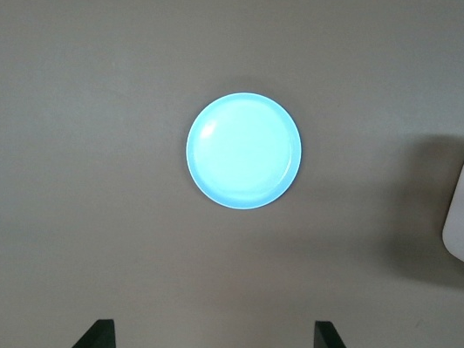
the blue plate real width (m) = 0.185
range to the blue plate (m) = 0.559
